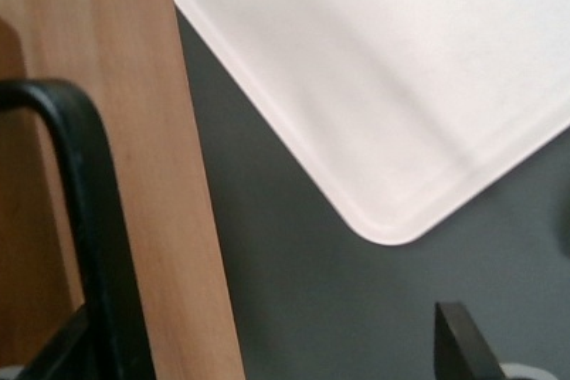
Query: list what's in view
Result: A white tray-like object, a dark grey surface, a wooden board or edge, a black curved bar and a dark piece at the bottom edge.
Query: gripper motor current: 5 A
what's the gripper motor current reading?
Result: 5 A
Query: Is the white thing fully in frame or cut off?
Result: It's cut off, with only one rounded corner and parts of two sides showing.
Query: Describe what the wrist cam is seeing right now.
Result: A white, round-cornered object that looks like a tray or lid sits on a dark grey surface, coming in from the top right. A strip of light brown wood runs down the left side, with a black curved bar in front of it. Another dark piece, probably part of the gripper, pokes in at the bottom right.
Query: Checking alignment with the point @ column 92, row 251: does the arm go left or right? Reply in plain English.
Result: left
